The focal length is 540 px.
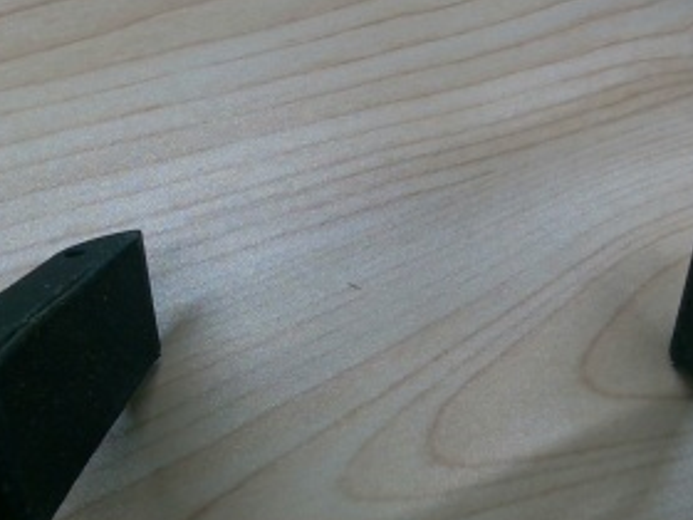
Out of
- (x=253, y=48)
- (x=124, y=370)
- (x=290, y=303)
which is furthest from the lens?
(x=253, y=48)

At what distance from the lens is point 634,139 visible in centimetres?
11.2

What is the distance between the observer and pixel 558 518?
8.4 cm

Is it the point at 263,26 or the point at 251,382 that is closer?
the point at 251,382

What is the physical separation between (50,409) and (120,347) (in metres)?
0.015

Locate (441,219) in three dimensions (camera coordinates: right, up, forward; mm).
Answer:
(19, 8, 106)

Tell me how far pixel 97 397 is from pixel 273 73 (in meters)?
0.080

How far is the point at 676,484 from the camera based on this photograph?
85 mm

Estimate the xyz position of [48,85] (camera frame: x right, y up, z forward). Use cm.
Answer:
(-6.7, 3.9, 12.2)

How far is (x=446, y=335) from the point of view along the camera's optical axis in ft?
0.317

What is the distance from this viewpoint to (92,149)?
0.377ft

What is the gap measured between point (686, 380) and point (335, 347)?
0.204 feet

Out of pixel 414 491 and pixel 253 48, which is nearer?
pixel 414 491

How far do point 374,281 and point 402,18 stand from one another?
2.66 inches

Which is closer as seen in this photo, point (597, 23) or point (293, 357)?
point (293, 357)

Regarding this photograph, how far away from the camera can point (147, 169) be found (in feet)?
0.370

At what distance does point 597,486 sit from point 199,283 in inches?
3.05

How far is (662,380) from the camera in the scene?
9.2 centimetres

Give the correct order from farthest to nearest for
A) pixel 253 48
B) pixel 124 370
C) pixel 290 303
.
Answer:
1. pixel 253 48
2. pixel 290 303
3. pixel 124 370

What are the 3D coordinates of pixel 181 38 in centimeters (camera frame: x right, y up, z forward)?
(-3.9, 5.2, 12.7)

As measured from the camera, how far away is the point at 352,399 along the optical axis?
93 mm

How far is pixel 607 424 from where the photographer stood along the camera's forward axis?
0.293 feet

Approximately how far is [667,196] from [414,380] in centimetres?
6.4
